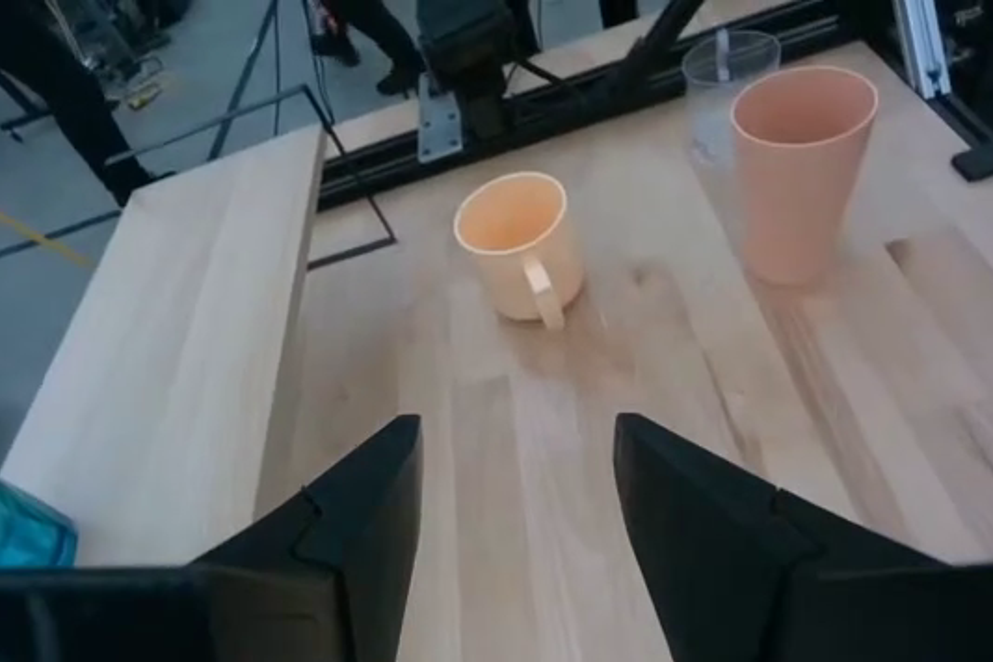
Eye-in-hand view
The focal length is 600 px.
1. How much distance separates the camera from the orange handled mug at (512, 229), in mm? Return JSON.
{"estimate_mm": 488}
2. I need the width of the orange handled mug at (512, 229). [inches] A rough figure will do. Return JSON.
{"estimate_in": 3}
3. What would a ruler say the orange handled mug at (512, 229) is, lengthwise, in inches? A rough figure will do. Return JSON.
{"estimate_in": 4}
